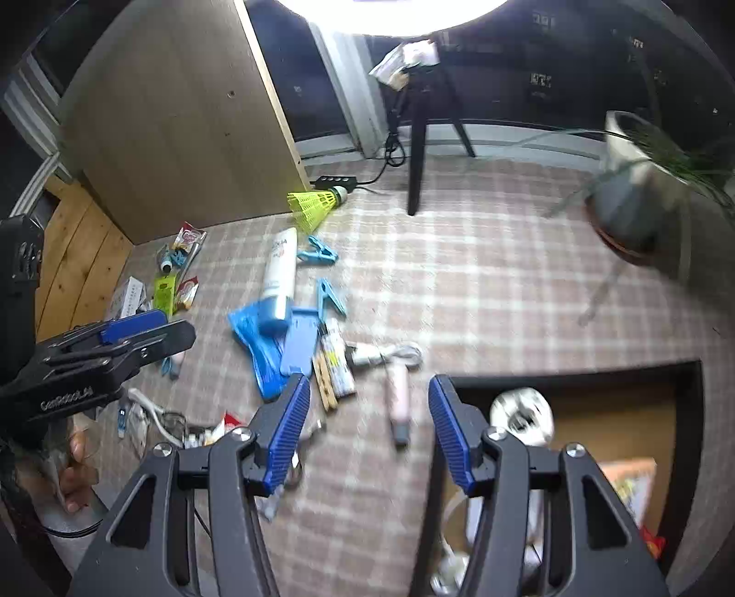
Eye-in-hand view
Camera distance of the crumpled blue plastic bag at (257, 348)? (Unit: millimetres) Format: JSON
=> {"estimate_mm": 301}
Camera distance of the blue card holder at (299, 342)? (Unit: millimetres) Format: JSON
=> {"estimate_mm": 308}
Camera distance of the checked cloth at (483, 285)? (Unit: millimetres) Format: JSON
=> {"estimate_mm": 292}
